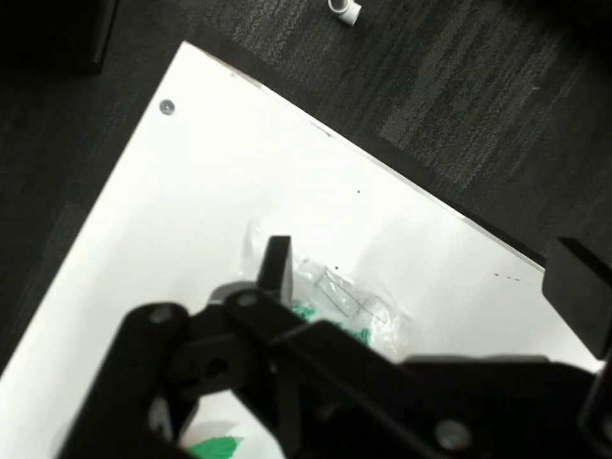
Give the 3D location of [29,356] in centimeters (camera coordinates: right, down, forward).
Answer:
(-15.6, 7.2, 27.4)

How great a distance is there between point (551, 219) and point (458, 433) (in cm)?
114.6

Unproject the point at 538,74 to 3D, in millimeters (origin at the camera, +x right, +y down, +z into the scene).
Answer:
(503, -335, 987)

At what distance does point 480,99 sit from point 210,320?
102.1cm

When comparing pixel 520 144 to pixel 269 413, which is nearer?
pixel 269 413

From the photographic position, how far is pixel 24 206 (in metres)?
1.067

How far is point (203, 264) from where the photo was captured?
0.850 feet

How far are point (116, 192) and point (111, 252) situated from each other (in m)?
0.033

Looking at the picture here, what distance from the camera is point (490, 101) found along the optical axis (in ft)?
3.290

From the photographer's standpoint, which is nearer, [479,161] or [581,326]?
[581,326]

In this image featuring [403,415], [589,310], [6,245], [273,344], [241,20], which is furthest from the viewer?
[6,245]

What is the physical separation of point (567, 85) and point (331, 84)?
51.5 centimetres

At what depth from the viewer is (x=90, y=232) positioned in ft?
0.836

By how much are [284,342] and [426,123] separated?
39.22 inches

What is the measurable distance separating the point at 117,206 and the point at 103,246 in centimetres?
2.4

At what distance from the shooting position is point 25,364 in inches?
10.82

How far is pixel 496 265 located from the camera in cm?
26.1

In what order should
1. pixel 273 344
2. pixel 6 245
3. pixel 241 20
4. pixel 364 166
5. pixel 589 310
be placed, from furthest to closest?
pixel 6 245
pixel 241 20
pixel 364 166
pixel 589 310
pixel 273 344

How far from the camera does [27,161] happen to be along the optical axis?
104.4 centimetres

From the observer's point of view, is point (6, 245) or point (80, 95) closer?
point (80, 95)

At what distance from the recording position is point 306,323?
9.8cm

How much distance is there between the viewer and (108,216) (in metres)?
0.253

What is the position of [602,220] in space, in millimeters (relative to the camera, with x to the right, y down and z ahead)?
(700, -20, 1067)
